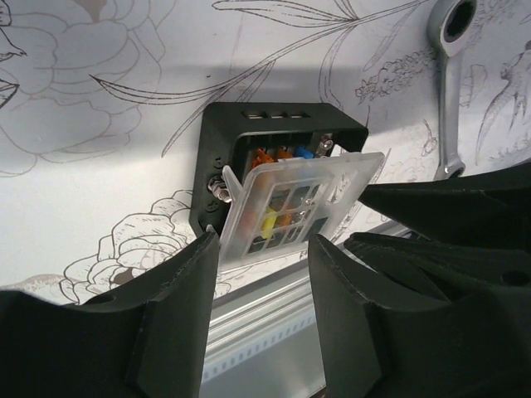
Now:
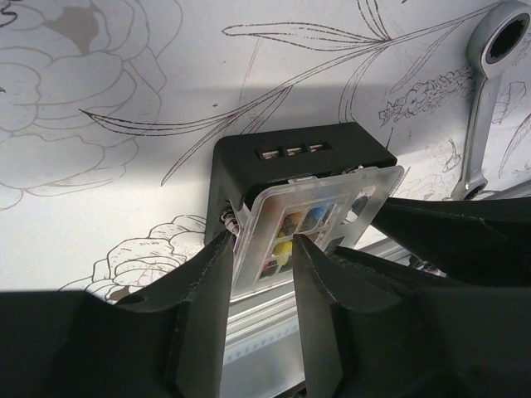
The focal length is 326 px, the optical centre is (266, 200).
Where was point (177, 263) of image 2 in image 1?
[177, 243]
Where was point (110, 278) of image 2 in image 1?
[114, 257]
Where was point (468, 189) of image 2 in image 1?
[448, 173]
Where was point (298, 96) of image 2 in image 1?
[281, 71]
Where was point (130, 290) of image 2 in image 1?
[133, 273]
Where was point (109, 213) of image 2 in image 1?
[114, 184]
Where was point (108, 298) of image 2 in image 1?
[111, 282]
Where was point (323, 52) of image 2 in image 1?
[300, 28]
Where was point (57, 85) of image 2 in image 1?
[71, 51]
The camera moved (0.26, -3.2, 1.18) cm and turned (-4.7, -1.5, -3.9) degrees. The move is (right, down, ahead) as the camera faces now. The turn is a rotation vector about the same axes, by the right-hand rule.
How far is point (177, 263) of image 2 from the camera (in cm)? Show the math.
In image 1: (177, 243)
Lens distortion: small
Corrected for the turn = (177, 243) rotated by (4.7, 1.5, 3.9) degrees = (185, 210)
Disparity in y = 210 − 263 = -53 px
Pixels from centre = 210 − 200 = 10 px
Depth = (focal length × move down − pixels from centre × move ahead) ÷ disparity = (326 × (-3.2) − 10 × 1.18) ÷ (-53) = (-1043.2 − 11.8) ÷ (-53) = -1055 ÷ (-53) = 19.9 cm
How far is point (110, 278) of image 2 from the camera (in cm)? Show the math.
In image 1: (114, 257)
Lens distortion: small
Corrected for the turn = (114, 257) rotated by (4.7, 1.5, 3.9) degrees = (123, 219)
Disparity in y = 219 − 278 = -59 px
Pixels from centre = 219 − 200 = 19 px
Depth = (focal length × move down − pixels from centre × move ahead) ÷ disparity = (326 × (-3.2) − 19 × 1.18) ÷ (-59) = (-1043.2 − 22.42) ÷ (-59) = -1065.62 ÷ (-59) = 18.1 cm
